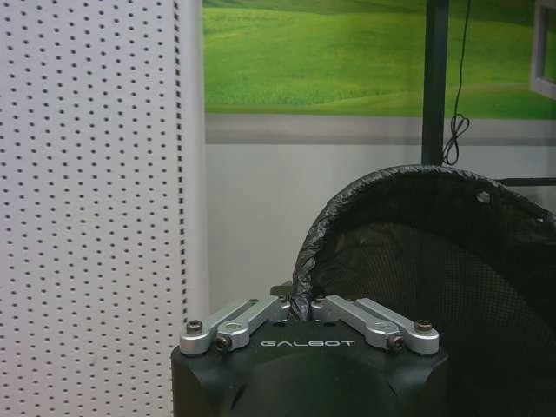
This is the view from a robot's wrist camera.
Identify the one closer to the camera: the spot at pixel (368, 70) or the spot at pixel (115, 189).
the spot at pixel (115, 189)

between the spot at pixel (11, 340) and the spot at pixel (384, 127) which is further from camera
the spot at pixel (384, 127)

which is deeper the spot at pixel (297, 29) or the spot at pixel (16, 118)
the spot at pixel (297, 29)

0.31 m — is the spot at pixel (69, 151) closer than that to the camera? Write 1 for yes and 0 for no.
0

